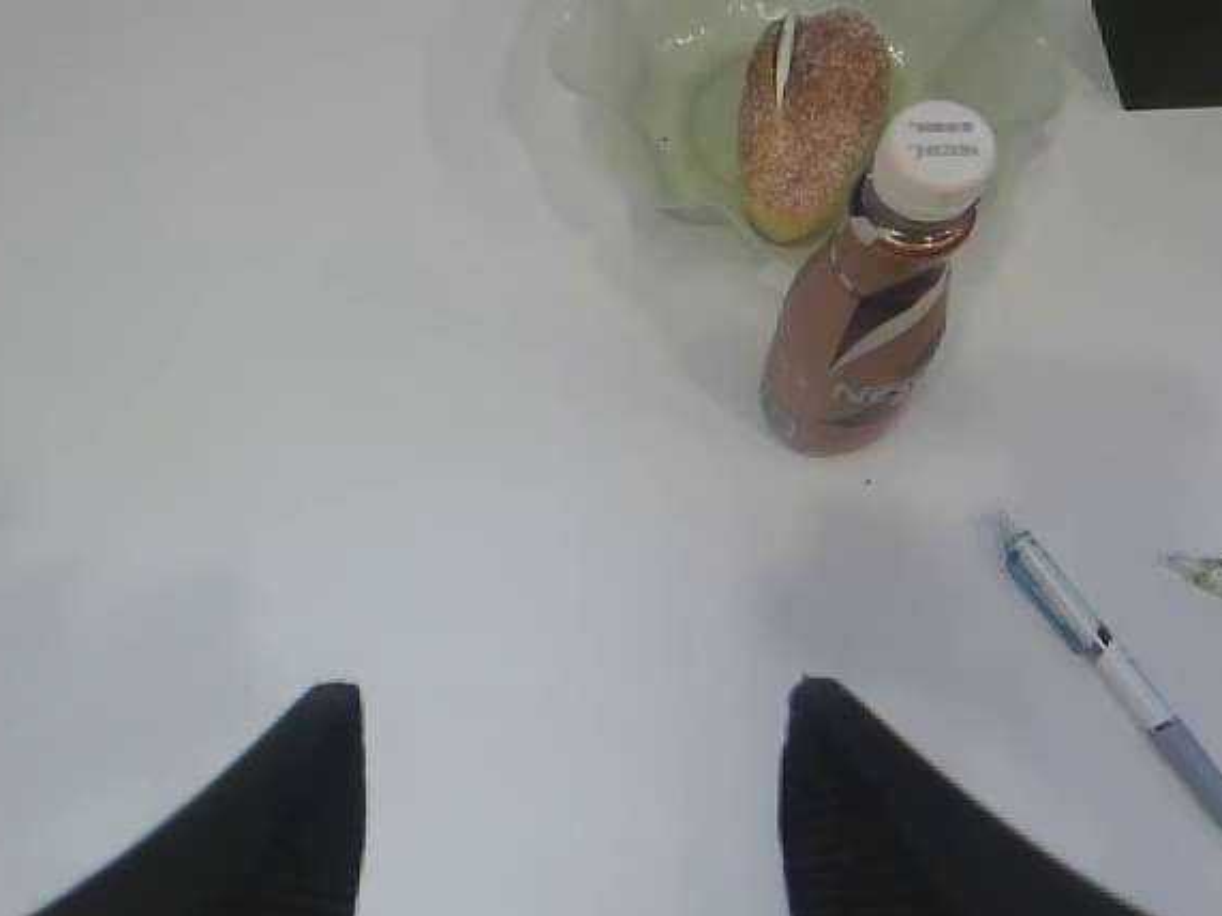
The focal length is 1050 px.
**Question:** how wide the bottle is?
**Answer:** 4.8 centimetres.

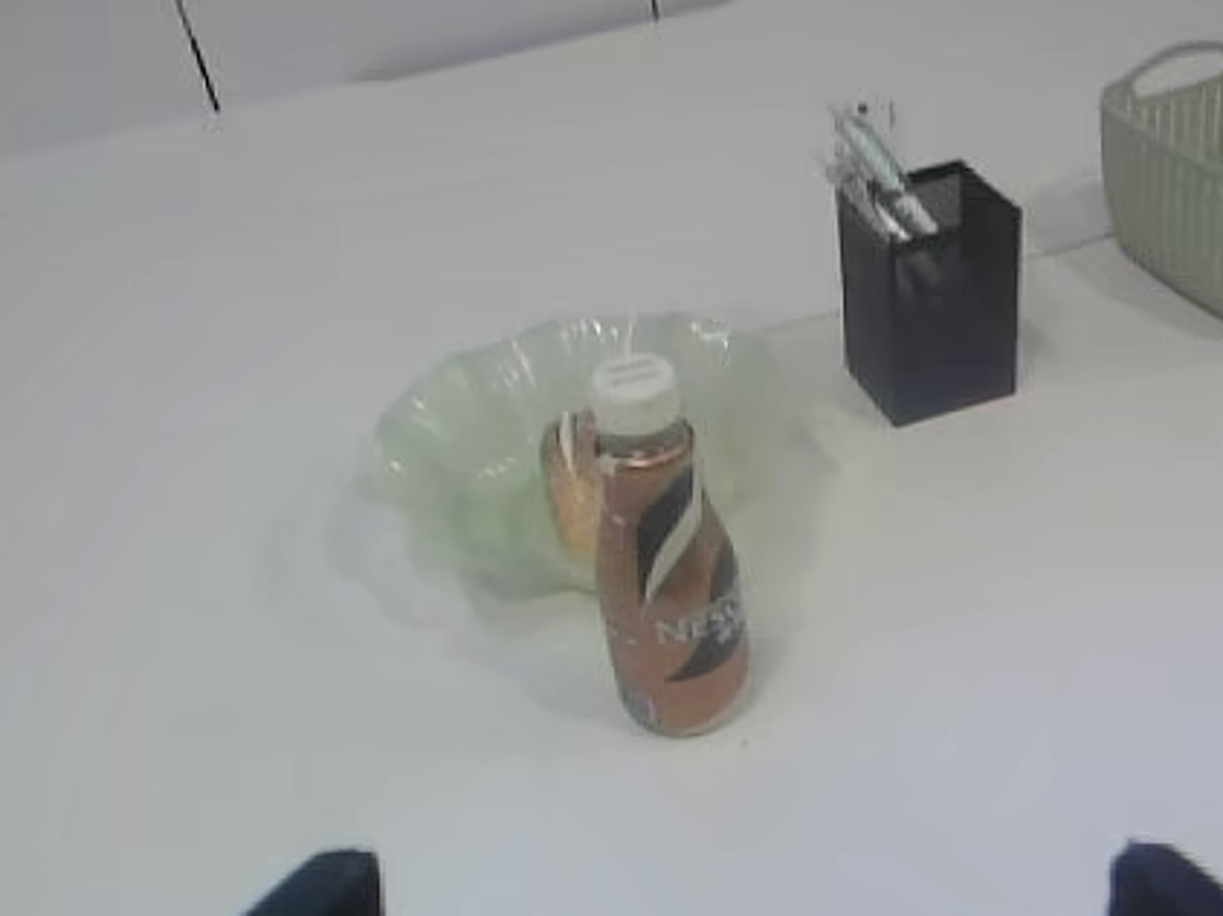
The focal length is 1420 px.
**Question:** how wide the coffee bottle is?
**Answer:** 4.9 centimetres.

